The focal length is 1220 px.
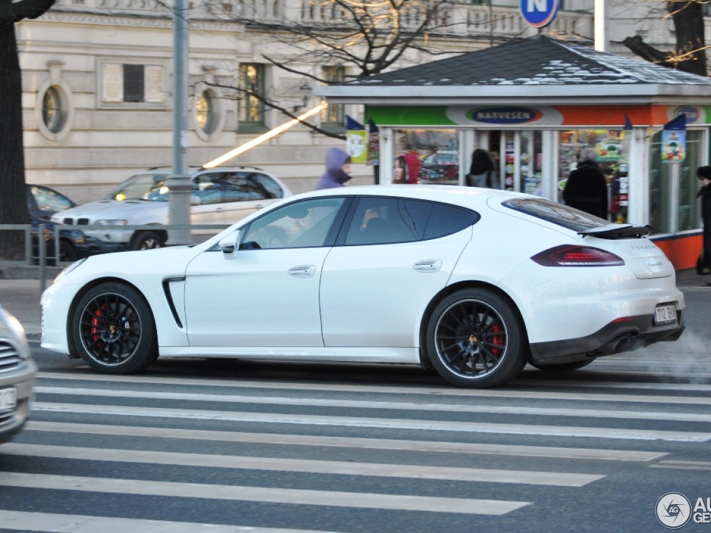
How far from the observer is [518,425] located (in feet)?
25.1

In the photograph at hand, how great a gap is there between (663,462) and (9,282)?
504 inches

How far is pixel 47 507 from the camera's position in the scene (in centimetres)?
575

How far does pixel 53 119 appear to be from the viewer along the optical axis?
1259 inches

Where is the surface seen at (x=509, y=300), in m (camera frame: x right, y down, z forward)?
(1.11, 0.24, 8.80)

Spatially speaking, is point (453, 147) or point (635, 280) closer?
point (635, 280)

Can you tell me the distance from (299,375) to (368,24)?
54.6ft

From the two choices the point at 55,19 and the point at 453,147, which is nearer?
the point at 453,147

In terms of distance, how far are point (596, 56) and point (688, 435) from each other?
1000 cm

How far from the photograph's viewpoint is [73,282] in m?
10.1

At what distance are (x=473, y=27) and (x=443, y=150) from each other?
22688mm

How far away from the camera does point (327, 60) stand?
1009 inches

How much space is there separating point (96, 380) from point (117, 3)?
2419 cm

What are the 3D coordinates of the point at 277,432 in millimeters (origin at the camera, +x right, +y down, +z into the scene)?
(-475, 1019, 7501)

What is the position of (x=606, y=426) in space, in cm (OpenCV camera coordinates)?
(156, 99, 760)

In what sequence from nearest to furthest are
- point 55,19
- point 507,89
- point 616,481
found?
point 616,481 → point 507,89 → point 55,19

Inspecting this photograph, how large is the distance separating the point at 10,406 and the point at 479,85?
1024cm

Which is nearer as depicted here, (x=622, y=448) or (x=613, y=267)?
(x=622, y=448)

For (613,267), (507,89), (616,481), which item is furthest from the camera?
(507,89)

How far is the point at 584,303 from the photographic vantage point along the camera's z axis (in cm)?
860

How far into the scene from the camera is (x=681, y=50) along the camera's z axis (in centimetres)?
2241

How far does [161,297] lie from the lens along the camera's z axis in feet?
32.0

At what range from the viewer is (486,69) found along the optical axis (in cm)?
1645
